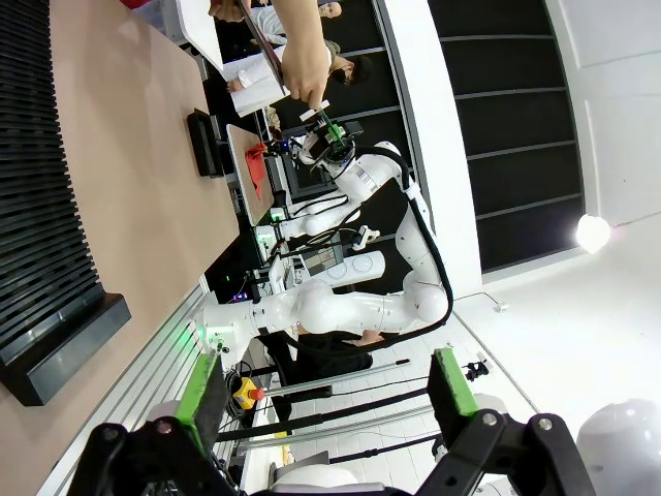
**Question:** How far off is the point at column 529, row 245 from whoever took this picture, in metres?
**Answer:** 5.05 m

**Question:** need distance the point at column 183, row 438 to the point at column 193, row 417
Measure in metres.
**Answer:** 0.01 m

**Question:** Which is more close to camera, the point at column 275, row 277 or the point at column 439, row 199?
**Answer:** the point at column 275, row 277

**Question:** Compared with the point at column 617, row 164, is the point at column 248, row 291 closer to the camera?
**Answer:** yep

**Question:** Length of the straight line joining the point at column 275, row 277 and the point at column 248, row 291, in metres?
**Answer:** 0.21 m

